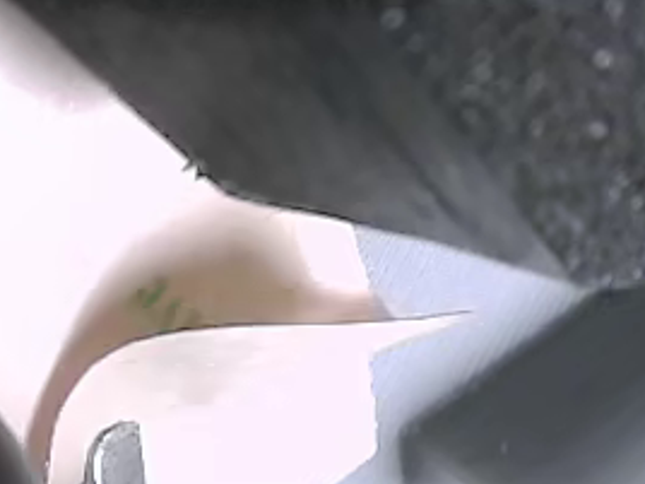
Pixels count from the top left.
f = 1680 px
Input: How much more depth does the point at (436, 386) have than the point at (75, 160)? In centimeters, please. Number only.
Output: 3.6
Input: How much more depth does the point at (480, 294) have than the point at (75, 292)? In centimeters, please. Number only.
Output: 3.0
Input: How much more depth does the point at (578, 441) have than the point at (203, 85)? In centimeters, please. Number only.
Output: 5.6
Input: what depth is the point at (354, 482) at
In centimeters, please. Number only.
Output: 12.8
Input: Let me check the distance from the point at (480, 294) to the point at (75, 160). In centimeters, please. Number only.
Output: 4.5
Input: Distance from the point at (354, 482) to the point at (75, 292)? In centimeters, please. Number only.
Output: 3.7
